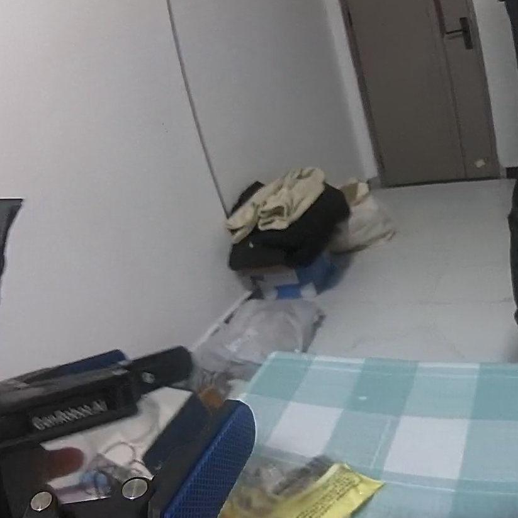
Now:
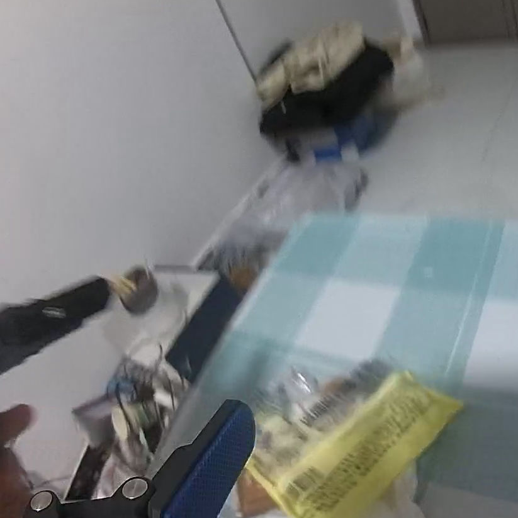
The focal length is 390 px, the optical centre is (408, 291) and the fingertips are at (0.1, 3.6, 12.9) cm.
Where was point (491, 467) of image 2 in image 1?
out of view
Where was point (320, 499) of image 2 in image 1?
out of view
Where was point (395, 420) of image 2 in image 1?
[336, 491]
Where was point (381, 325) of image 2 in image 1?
[328, 434]
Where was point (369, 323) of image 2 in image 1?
[319, 432]
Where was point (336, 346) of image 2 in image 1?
[295, 447]
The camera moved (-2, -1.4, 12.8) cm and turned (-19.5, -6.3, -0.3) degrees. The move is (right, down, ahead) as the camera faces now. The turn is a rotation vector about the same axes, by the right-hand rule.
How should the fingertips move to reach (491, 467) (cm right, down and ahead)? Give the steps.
Match in image 1: out of view, so can't triangulate
Depth by eye ≈ 21.0 cm
Right of the camera ≈ 4.9 cm
Down from the camera ≈ 10.4 cm
Offset = (right, down, depth) − fingertips = (4.9, 10.4, 21.0) − (0.1, 3.6, 12.9) = (4.8, 6.8, 8.1) cm
Between the fingers? no
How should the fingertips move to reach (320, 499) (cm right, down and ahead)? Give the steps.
Match in image 1: out of view, so can't triangulate
Depth by eye ≈ 18.3 cm
Right of the camera ≈ -4.7 cm
Down from the camera ≈ 11.1 cm
Offset = (right, down, depth) − fingertips = (-4.7, 11.1, 18.3) − (0.1, 3.6, 12.9) = (-4.8, 7.5, 5.4) cm
Between the fingers? no
